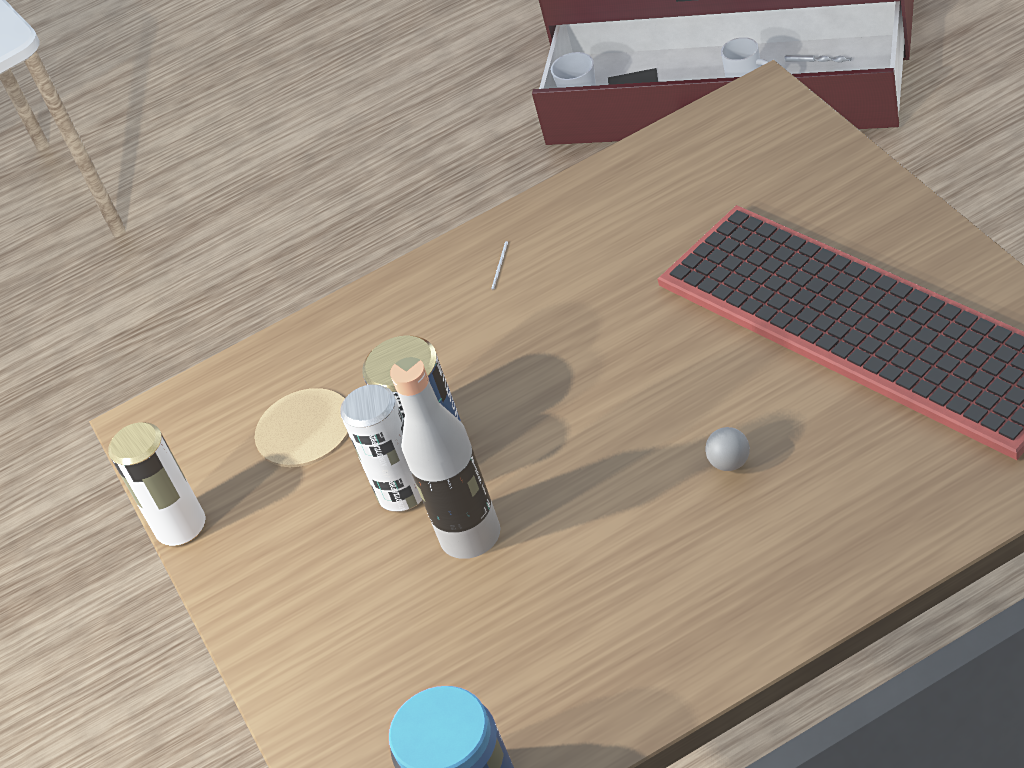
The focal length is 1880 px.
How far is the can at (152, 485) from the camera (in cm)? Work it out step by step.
Physical span ≈ 5.2 cm
Edge pixels: (133, 497), (181, 470)
Span in the image = sqrt((181 - 133)^2 + (497 - 470)^2) = 55 px
Distance from the camera = focal length * physical span / span in the image = 1880 * 5.2 / 55 = 177.7 cm
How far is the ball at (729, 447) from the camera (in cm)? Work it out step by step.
Physical span ≈ 4.0 cm
Edge pixels: (708, 458), (746, 439)
Span in the image = sqrt((746 - 708)^2 + (458 - 439)^2) = 42 px
Distance from the camera = focal length * physical span / span in the image = 1880 * 4.0 / 42 = 179.0 cm
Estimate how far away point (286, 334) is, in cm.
204.5
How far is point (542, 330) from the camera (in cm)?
196.1
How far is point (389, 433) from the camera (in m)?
1.755
